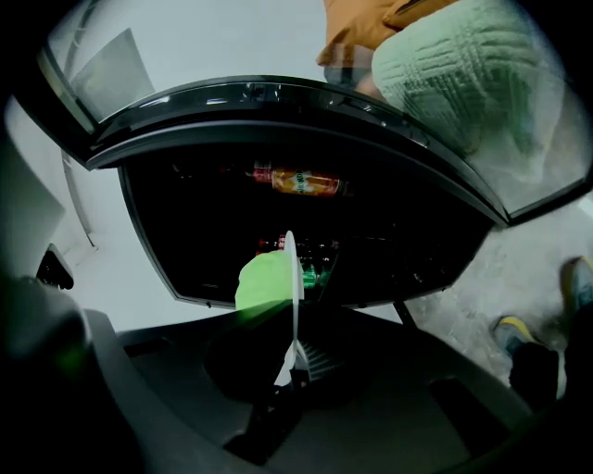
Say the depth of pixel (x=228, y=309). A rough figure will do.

I'd estimate 30 cm.

